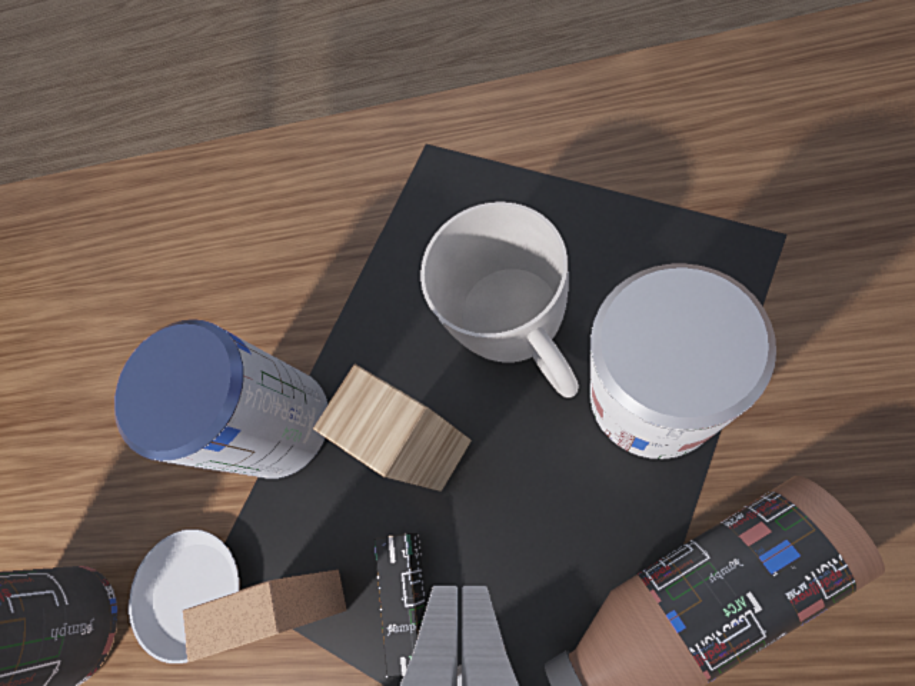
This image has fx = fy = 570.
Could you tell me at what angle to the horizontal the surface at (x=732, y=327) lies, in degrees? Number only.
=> 0
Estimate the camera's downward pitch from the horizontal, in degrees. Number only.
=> 68
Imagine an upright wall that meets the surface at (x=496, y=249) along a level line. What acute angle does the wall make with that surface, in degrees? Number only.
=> 7
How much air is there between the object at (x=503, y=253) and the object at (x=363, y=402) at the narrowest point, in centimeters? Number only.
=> 4.4
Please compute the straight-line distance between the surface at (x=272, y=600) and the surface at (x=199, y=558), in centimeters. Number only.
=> 12.6
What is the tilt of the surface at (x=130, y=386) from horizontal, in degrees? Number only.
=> 0
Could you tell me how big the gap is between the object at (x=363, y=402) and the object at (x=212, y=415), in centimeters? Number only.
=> 4.3
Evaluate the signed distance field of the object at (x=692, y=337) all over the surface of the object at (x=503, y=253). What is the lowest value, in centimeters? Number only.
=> 0.7
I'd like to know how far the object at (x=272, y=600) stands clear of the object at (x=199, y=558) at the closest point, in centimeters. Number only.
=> 1.3
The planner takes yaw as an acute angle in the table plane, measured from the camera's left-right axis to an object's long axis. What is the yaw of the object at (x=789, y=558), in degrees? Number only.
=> 30
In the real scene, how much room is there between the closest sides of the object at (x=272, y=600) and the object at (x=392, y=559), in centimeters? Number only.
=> 3.0
